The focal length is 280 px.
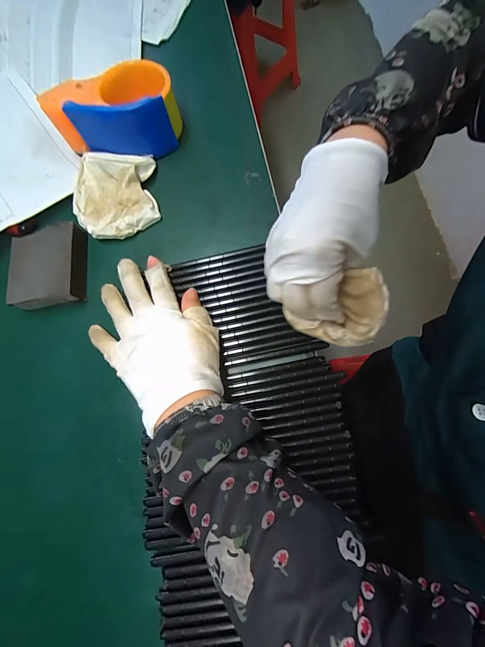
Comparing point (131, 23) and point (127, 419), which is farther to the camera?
point (131, 23)

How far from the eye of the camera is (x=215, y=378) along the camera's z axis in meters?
0.228

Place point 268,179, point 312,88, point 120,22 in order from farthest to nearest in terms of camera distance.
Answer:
point 312,88, point 120,22, point 268,179

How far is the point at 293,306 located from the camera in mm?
213

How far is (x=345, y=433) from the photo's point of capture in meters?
0.230

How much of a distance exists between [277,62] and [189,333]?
1.558m

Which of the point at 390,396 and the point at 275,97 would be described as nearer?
the point at 390,396

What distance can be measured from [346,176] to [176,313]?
0.168 metres

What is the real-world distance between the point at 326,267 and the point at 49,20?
1.674ft

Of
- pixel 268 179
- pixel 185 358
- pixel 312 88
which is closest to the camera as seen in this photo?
pixel 185 358

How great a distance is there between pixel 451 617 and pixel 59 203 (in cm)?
45.5

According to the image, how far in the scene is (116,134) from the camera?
0.306 m

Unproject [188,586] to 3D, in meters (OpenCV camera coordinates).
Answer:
(-0.042, 0.204, 0.220)

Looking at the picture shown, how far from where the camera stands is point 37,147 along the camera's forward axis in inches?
13.25

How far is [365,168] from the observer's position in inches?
7.15

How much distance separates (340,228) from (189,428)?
0.520 ft

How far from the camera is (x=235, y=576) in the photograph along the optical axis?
0.140 meters

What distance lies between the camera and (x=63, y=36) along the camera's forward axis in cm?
37.6

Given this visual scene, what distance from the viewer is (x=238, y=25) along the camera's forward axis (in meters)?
1.181

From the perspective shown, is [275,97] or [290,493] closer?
[290,493]

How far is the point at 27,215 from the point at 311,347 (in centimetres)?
34.0

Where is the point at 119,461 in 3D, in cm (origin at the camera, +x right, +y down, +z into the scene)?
(-11.1, 12.4, 25.5)

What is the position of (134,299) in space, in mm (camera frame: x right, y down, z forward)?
(-102, -22, 266)
